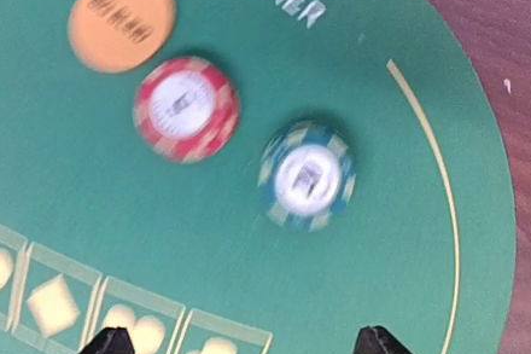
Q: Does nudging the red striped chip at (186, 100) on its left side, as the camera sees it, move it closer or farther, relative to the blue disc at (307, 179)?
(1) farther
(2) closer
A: (2)
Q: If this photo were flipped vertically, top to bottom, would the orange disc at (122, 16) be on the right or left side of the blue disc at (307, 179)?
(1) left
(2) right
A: (1)
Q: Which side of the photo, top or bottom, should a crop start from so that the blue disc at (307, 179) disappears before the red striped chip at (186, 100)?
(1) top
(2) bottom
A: (2)
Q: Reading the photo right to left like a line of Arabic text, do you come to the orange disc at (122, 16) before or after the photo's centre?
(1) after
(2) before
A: (1)
